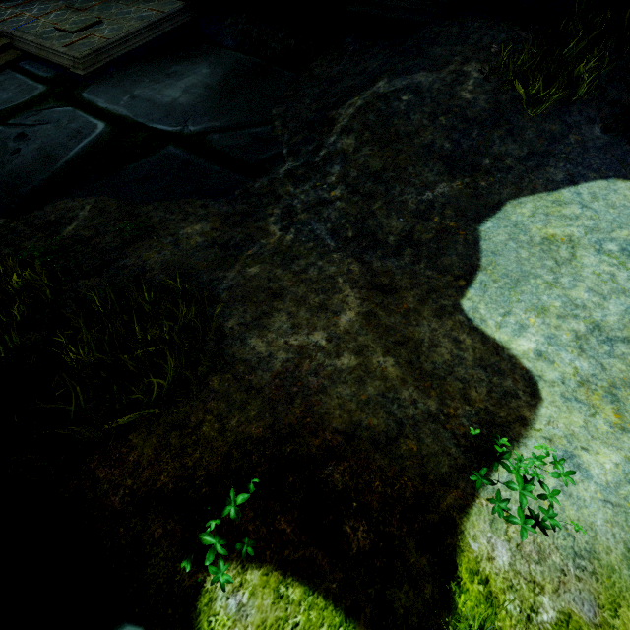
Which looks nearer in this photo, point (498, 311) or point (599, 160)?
point (498, 311)

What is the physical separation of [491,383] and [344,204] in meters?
2.60

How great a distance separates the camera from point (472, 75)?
4.21 m

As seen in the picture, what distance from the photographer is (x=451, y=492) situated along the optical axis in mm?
1945

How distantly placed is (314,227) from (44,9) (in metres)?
10.7

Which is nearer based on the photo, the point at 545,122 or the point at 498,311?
the point at 498,311

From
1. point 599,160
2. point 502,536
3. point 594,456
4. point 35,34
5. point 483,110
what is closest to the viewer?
point 502,536

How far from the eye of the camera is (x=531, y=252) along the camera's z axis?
3168 mm

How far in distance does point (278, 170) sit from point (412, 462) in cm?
413

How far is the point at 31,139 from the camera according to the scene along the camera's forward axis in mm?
5574

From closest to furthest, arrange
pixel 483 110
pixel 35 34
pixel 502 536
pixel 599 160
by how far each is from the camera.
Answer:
pixel 502 536 < pixel 599 160 < pixel 483 110 < pixel 35 34

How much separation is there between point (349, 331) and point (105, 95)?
280 inches

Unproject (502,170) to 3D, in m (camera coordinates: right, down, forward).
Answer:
(2.23, -1.71, 3.74)

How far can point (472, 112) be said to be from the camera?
4.01 m

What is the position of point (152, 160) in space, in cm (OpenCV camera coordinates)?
(-258, -244, 499)

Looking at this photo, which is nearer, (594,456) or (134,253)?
(594,456)

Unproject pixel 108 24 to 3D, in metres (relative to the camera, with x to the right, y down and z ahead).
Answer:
(-4.82, -6.80, 7.37)

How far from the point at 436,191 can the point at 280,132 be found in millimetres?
2820

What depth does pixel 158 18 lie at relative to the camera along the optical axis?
7.18 meters

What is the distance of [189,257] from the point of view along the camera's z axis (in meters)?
3.63

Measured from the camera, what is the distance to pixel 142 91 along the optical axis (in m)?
6.17

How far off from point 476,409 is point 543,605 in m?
1.07

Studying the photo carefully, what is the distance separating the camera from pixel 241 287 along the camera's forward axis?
3.27 m
